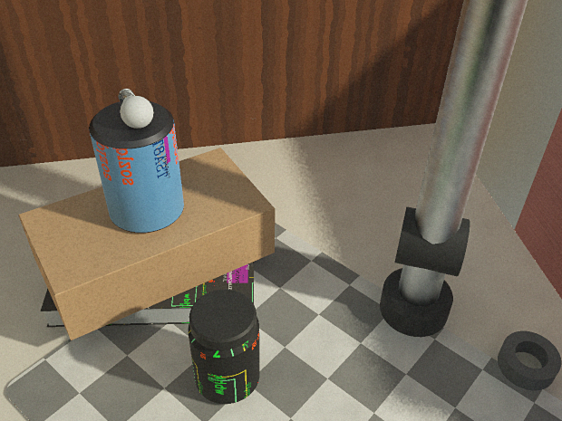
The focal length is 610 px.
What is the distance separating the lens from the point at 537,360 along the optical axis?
2.001 ft

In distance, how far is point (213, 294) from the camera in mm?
535

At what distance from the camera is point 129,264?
0.568 m

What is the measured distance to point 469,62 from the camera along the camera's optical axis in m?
0.434

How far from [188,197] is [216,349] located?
0.188 m

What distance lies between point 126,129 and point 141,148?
26 mm

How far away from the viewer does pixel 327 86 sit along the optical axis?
0.839 meters

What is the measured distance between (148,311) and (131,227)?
0.093 meters

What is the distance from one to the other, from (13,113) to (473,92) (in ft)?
1.906

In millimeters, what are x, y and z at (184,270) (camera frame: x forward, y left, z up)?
(611, 96, -60)

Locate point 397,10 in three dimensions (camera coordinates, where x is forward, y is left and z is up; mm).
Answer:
(782, -151, 260)

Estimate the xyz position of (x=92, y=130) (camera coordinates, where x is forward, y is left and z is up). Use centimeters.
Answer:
(53.8, 16.5, 7.0)

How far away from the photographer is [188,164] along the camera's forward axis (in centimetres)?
68.0

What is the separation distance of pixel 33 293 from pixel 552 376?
53.9 cm

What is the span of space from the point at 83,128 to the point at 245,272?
32.2cm

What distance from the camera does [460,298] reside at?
0.669 metres

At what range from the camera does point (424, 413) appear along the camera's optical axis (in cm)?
56.3

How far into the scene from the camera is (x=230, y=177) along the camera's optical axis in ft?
2.181
